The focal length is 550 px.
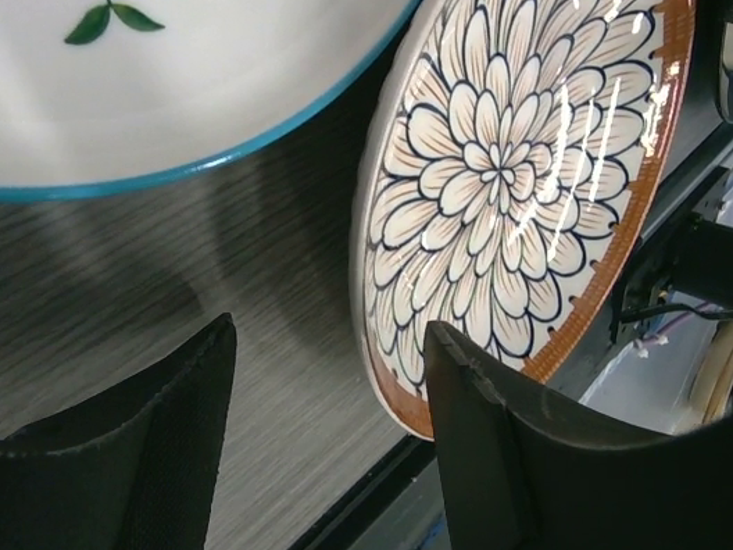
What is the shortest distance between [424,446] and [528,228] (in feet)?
0.41

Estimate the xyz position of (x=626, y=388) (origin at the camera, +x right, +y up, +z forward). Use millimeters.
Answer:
(254, -110, 543)

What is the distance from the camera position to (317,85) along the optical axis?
12.3 centimetres

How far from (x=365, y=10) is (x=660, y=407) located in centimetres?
73.4

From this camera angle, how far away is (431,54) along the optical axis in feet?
0.54

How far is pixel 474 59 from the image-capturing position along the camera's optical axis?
0.18 meters

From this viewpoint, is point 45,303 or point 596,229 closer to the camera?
point 45,303

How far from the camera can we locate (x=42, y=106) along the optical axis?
0.314 ft

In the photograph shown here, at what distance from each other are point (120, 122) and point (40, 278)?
41 millimetres

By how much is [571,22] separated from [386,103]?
131mm

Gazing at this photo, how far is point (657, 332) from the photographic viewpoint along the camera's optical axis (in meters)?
0.51

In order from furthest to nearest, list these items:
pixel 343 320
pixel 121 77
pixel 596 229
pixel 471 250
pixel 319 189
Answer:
pixel 596 229 → pixel 471 250 → pixel 343 320 → pixel 319 189 → pixel 121 77

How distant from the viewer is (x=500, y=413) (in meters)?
0.08

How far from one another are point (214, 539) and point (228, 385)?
0.293 feet

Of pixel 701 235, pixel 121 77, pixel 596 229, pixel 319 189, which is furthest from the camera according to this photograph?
pixel 701 235

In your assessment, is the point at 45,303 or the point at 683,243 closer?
the point at 45,303

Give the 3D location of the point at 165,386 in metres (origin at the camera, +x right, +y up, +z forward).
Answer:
(-0.034, -0.019, 0.093)

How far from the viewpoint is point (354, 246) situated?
131mm

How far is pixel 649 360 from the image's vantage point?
0.56 meters

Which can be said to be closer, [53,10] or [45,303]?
[53,10]

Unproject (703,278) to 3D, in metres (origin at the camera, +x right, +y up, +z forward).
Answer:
(0.260, -0.003, 0.429)

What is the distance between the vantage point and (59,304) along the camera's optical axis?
4.78 inches

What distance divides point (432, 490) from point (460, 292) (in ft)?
0.45
